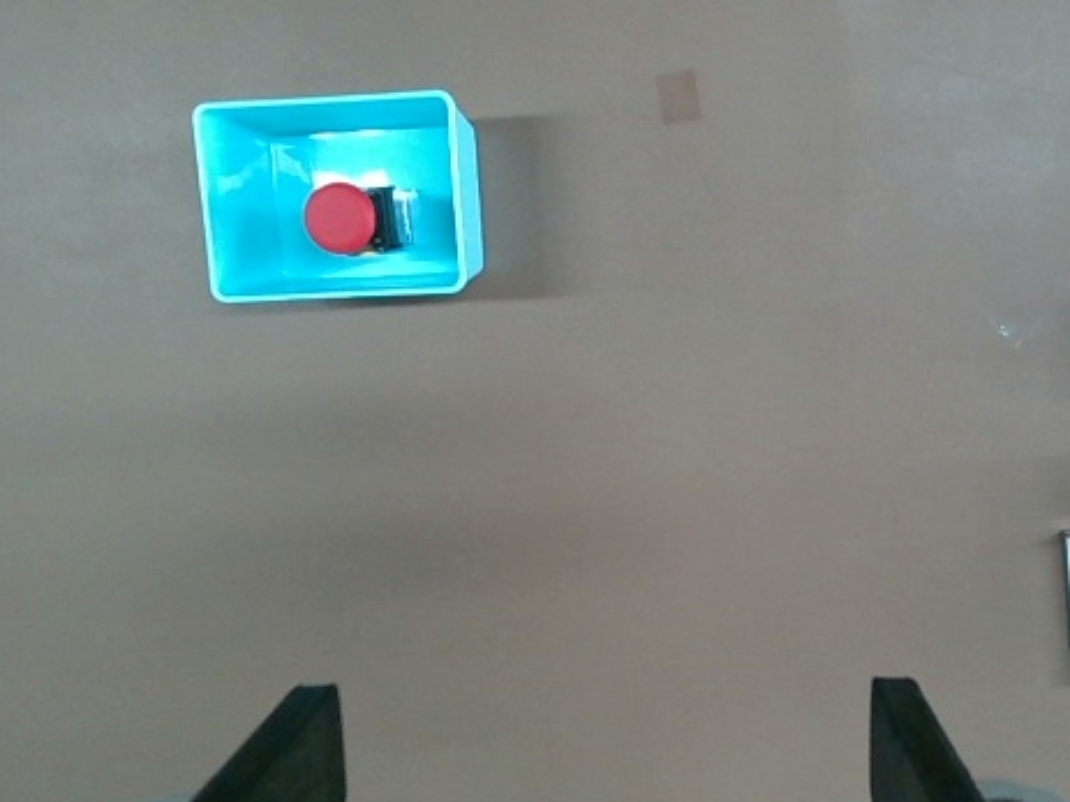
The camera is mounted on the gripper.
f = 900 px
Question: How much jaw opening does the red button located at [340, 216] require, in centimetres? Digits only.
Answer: 3.8

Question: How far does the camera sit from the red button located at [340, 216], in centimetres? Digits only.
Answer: 47.9

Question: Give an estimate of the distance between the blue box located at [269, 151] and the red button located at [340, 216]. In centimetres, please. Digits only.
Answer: 10.5

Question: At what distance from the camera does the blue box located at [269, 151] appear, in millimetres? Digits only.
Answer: 542

